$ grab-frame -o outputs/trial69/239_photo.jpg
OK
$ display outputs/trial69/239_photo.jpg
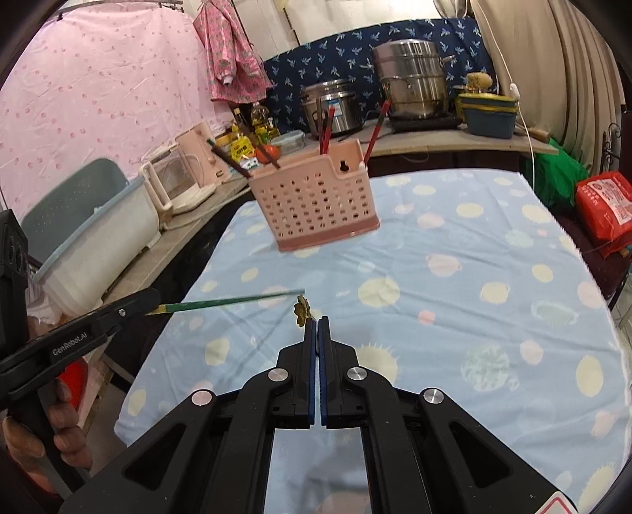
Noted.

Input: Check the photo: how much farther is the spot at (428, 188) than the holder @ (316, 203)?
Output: approximately 3.1 inches
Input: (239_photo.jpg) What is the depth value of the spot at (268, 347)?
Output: approximately 11.1 inches
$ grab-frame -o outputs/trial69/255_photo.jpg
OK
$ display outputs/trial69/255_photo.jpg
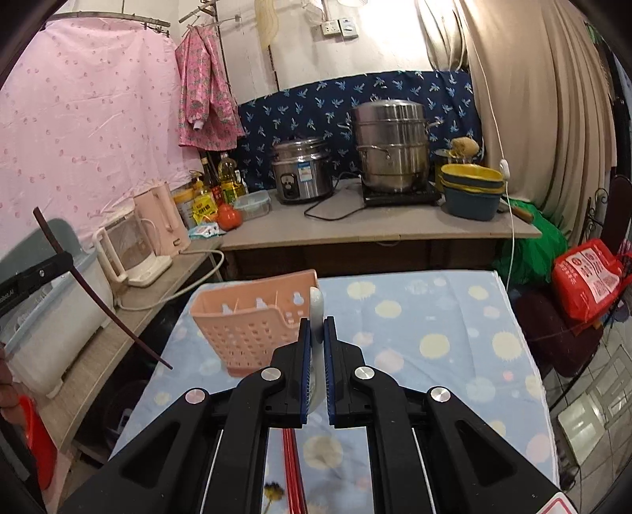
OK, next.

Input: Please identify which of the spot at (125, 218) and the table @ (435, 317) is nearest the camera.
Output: the table @ (435, 317)
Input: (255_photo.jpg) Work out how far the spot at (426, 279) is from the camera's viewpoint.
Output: approximately 19.8 inches
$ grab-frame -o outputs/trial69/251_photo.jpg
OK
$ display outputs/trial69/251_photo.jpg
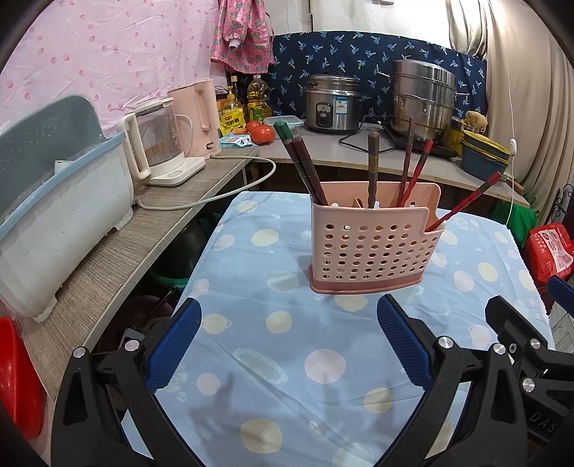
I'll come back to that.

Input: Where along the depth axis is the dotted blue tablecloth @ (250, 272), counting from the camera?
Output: approximately 13.7 inches
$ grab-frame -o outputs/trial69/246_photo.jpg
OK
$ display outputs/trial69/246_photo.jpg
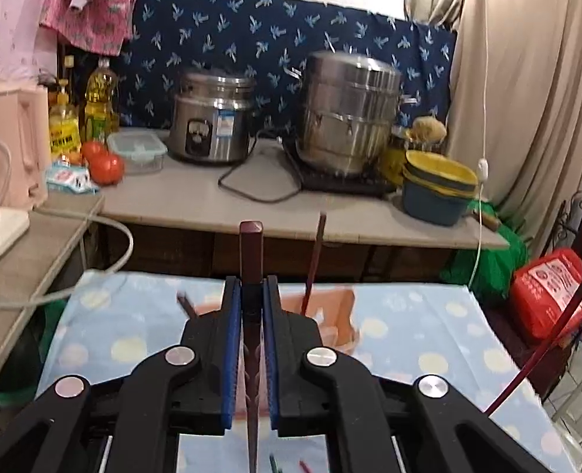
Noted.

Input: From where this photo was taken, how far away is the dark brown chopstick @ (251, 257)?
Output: approximately 4.5 inches
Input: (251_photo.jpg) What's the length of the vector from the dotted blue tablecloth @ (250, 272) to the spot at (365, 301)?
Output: approximately 7.2 inches
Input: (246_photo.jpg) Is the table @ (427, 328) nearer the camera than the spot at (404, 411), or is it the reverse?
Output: the spot at (404, 411)
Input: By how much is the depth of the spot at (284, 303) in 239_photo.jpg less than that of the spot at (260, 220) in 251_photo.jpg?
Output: 4.9 inches
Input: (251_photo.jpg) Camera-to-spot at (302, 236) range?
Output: approximately 16.2 inches
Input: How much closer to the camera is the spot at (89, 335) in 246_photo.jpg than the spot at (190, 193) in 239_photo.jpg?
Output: 9.2 inches
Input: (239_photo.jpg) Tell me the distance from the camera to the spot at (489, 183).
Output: approximately 16.3 inches
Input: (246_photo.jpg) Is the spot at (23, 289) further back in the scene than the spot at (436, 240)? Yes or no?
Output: no
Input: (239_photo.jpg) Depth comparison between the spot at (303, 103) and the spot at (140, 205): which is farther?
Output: the spot at (303, 103)
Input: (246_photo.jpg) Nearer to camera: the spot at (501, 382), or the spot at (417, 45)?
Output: the spot at (501, 382)
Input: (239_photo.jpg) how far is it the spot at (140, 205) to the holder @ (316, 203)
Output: approximately 18.4 inches
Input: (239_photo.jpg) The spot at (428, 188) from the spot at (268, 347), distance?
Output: approximately 16.9 inches
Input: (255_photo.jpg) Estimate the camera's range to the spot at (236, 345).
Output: approximately 13.0 inches
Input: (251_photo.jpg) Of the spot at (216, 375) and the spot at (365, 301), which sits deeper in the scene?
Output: the spot at (365, 301)
